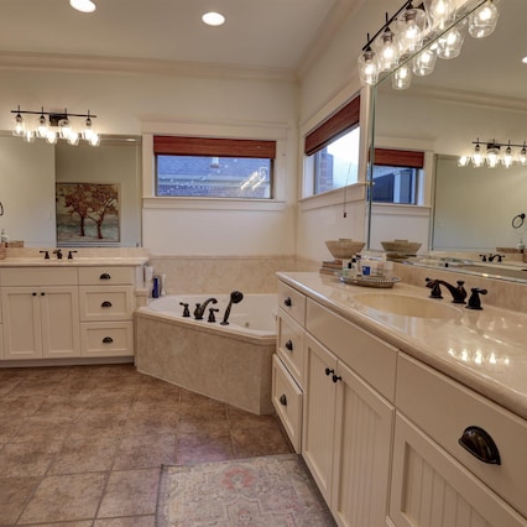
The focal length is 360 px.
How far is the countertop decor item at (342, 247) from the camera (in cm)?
199.7
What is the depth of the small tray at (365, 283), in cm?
157.3
